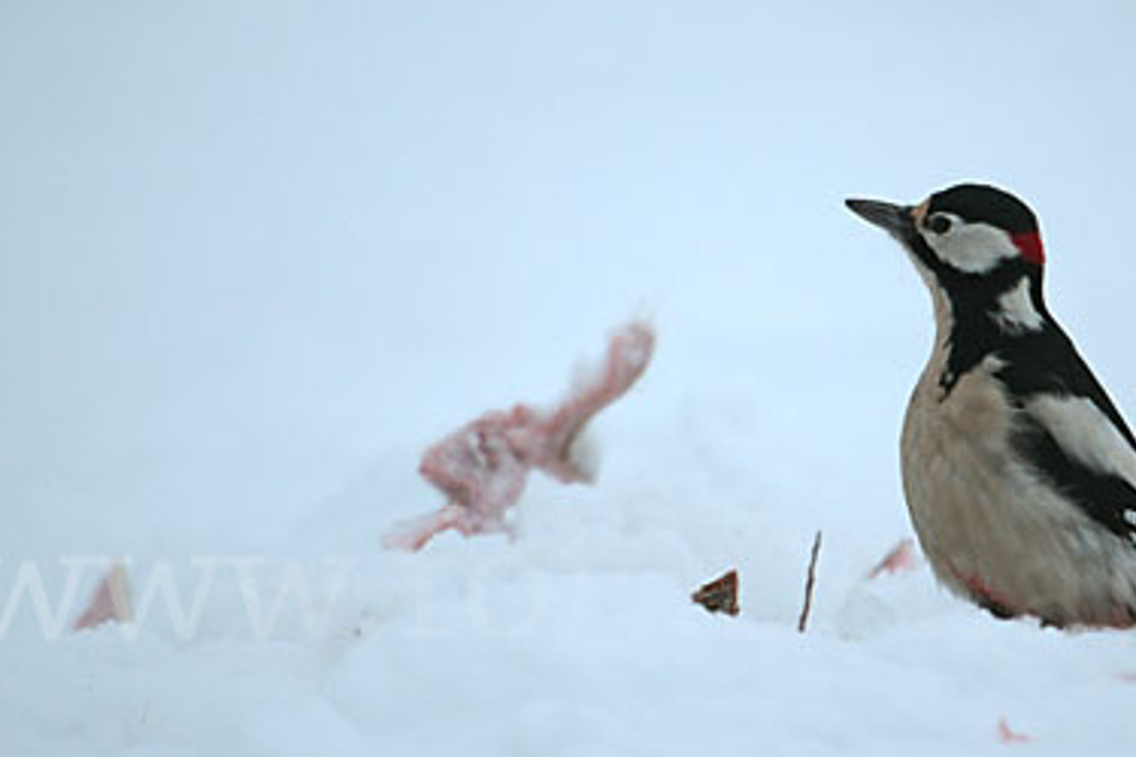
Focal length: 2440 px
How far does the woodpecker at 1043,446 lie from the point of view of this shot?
It's roughly 73.1 centimeters from the lens.
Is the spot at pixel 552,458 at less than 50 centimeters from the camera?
Nope.
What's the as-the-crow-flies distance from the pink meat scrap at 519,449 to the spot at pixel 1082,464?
approx 20.7 centimeters
